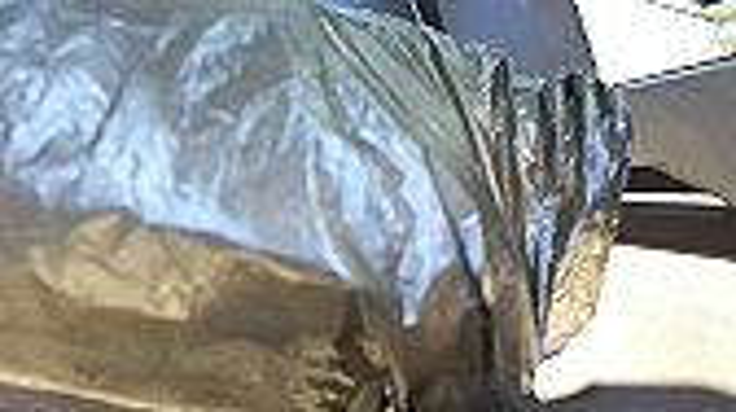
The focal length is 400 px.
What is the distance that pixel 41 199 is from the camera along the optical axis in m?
0.09

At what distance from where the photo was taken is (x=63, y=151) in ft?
0.29

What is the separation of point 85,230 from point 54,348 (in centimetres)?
3.0

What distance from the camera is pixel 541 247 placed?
0.14 m

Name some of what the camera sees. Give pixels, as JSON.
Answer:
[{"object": "trash bag", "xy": [225, 164]}]

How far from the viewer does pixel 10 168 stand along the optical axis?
82 millimetres

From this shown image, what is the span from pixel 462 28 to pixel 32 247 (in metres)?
0.53

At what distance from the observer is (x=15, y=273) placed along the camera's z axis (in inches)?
3.39

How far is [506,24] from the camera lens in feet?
1.78

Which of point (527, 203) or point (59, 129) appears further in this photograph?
point (527, 203)

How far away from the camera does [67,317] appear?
9.0 centimetres

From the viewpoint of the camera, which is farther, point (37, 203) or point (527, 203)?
point (527, 203)

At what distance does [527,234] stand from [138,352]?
118 mm

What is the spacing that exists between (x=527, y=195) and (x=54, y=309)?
13.5 cm

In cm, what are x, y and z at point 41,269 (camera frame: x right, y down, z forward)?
(-7.1, 1.4, 8.7)

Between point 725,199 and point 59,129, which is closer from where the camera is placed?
point 59,129

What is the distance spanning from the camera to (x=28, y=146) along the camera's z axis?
0.286 feet

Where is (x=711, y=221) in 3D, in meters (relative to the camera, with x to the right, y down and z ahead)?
(0.135, 0.006, 0.156)
